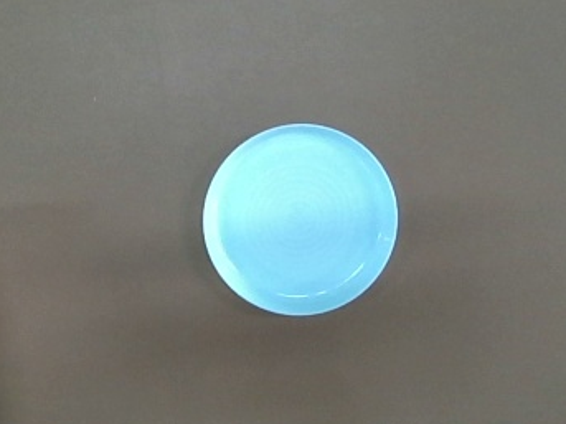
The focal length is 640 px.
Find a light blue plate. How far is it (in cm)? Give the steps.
Location: (299, 216)
Opposite edges: (203, 219), (396, 219)
Size in pixels = 396 - 203 = 193 px
Physical size ≈ 18.3 cm
Depth = focal length * physical size / size in pixels = 640 * 18.3 / 193 = 60.7 cm
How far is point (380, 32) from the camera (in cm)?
59.2
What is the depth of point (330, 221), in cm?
61.5
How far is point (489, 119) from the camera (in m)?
0.60
